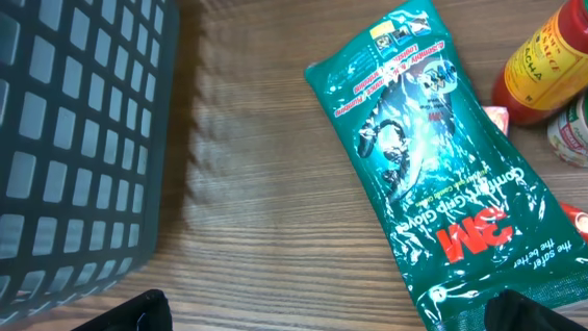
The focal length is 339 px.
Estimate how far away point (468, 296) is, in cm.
27.5
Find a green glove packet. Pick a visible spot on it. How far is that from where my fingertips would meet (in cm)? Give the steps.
Where the fingertips would meet: at (330, 307), depth ~ 9.5 cm
Green glove packet: at (447, 198), depth ~ 28.5 cm
Forward = object depth - fingertip depth = 28.5 - 9.5 = 19.0 cm
Right of the fingertips ~ 9.7 cm
Down from the fingertips ~ -2.5 cm
Total distance = sqrt(forward**2 + right**2 + down**2) = sqrt(19.0**2 + 9.7**2 + (-2.5)**2) = 21.5 cm
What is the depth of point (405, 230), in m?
0.300
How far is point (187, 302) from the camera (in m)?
0.341
